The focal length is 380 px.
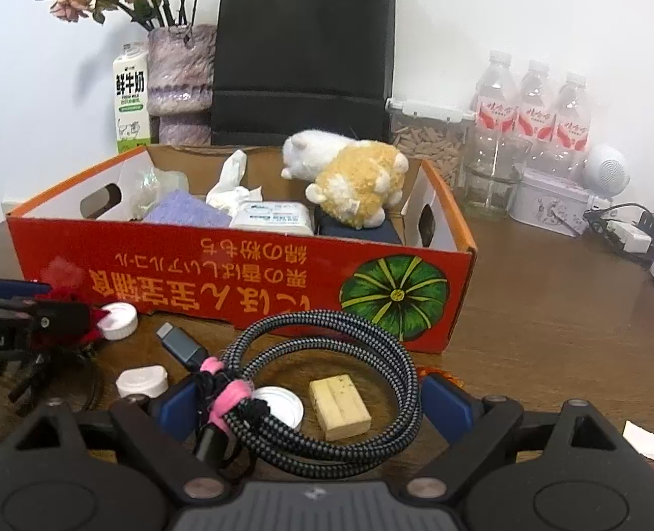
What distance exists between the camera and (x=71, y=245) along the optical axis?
0.701 feet

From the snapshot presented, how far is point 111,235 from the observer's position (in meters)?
0.205

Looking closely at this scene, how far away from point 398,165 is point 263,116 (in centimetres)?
27.8

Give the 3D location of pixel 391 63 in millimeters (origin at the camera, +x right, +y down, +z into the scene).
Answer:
(92, -286, 476)

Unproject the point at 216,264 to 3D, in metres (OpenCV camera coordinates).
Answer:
(-0.062, -0.001, 0.206)

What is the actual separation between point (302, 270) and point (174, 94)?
0.471 meters

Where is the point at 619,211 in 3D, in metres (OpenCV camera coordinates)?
(0.484, -0.097, 0.485)

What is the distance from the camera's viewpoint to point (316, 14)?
0.431 meters

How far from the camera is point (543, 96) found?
462mm

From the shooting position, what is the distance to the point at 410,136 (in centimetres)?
47.8

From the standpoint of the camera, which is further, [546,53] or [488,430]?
[546,53]

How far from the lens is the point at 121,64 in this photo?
20.99 inches

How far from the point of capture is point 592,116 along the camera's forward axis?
18.36 inches

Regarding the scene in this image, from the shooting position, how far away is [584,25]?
40.3 cm

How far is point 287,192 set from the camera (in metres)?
0.420

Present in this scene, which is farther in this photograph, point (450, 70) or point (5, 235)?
point (450, 70)

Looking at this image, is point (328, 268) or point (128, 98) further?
point (128, 98)

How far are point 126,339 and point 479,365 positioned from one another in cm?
22.4

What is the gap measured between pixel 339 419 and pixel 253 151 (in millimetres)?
320

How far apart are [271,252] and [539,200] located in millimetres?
397

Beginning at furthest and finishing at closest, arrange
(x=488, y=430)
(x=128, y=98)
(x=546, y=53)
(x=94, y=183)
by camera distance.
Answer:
1. (x=128, y=98)
2. (x=546, y=53)
3. (x=94, y=183)
4. (x=488, y=430)

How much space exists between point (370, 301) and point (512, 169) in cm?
36.2

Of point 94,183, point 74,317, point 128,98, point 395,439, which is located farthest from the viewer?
point 128,98
